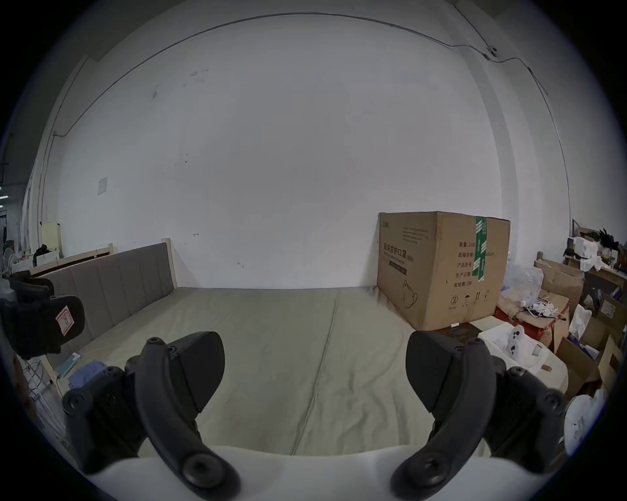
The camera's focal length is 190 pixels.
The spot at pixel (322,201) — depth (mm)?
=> 1127mm
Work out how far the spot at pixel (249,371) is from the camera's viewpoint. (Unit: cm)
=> 47.5cm
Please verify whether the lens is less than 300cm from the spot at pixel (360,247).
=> yes
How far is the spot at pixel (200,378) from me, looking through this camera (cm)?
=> 6.0cm
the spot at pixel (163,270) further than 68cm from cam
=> yes
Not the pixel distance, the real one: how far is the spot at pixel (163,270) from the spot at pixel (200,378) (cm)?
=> 138.8cm
